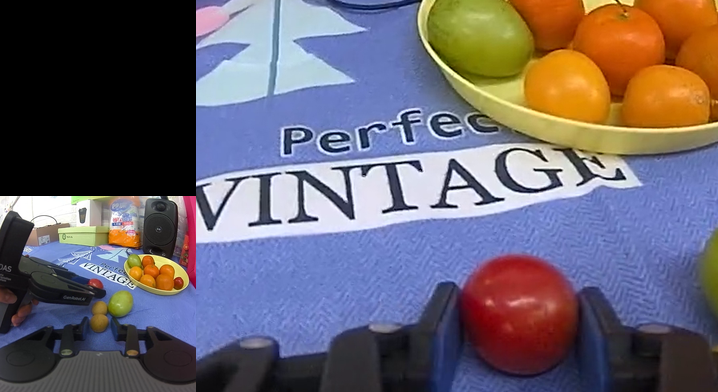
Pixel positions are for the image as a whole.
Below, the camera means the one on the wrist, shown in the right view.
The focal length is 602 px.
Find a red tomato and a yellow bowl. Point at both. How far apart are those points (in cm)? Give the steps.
Red tomato: at (518, 312), depth ≈ 13.3 cm
Yellow bowl: at (612, 137), depth ≈ 22.0 cm
Offset across the image ≈ 5.5 cm
Depth offset = 22.0 − 13.3 = 8.7 cm
Straight-line distance = √(offset across the image² + depth offset²) = √(5.5² + 8.7²) = 10.3 cm
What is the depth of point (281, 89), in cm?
25.9
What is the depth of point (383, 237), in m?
0.187
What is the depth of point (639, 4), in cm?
26.7
